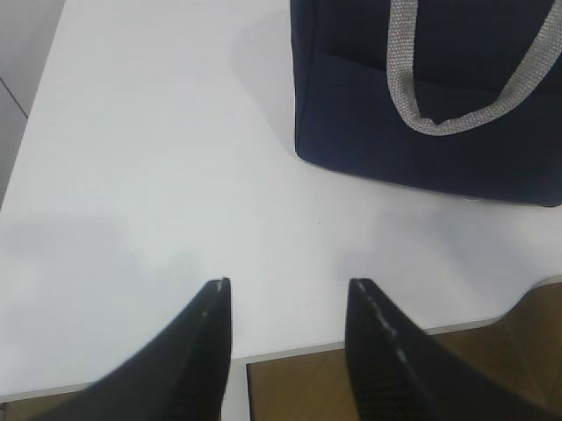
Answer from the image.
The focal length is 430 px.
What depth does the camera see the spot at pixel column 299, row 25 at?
237 millimeters

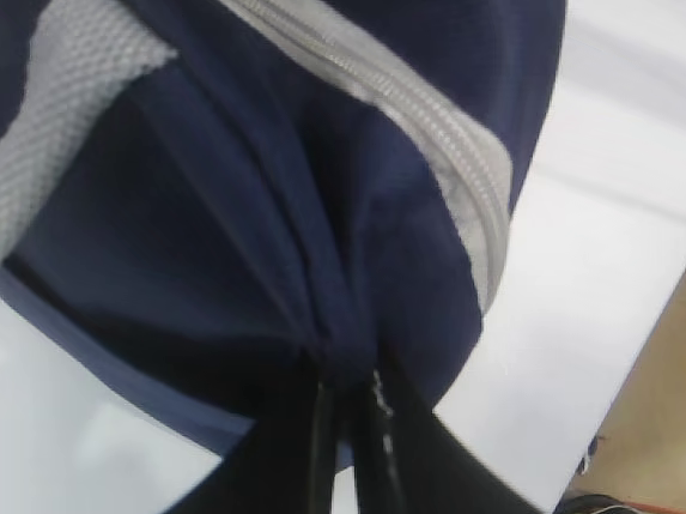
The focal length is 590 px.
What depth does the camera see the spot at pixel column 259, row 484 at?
71 millimeters

